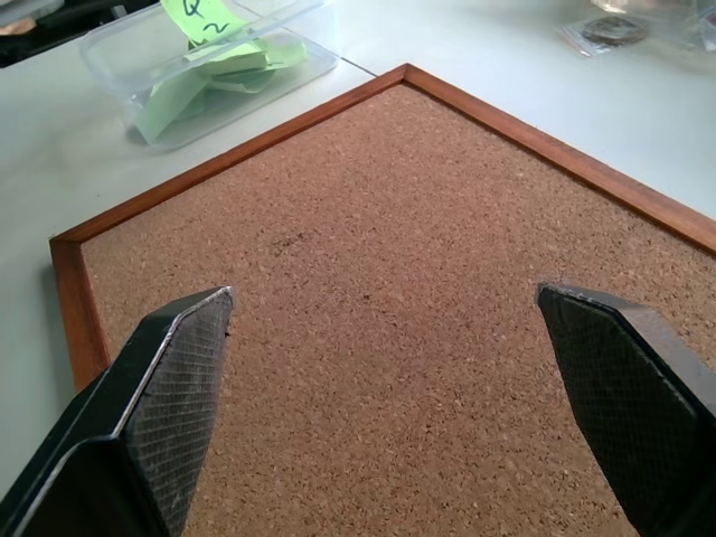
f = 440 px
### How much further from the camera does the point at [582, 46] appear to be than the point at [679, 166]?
Depth difference is 3.5in.

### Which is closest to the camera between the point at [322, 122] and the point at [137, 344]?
It looks like the point at [137, 344] is nearer.

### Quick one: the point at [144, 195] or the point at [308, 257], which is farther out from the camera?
Farther: the point at [144, 195]

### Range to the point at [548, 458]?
Estimated at 6.2in.

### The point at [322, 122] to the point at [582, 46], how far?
Around 8.0in, point to point.

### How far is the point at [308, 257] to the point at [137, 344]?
Looks like 6.9in.

